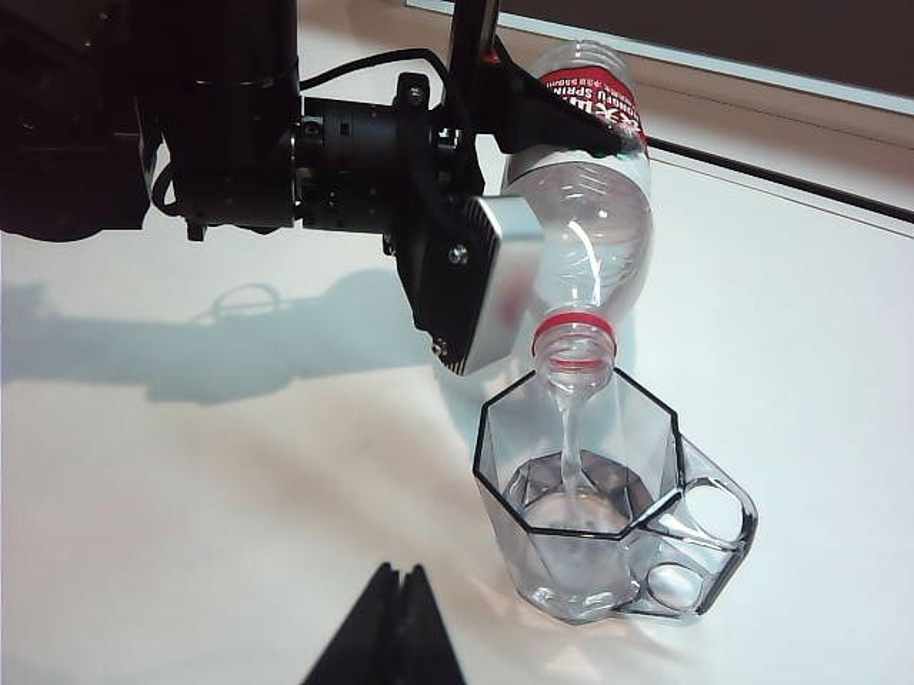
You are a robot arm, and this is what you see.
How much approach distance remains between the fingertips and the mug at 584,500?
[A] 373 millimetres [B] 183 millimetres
[B] 183 millimetres
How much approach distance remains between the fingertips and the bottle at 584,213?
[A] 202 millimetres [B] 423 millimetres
[A] 202 millimetres
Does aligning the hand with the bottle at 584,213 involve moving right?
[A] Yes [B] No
[A] Yes
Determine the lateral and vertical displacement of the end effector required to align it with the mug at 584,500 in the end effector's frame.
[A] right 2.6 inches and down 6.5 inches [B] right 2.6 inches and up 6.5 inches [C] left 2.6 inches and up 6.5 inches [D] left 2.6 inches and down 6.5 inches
[A] right 2.6 inches and down 6.5 inches
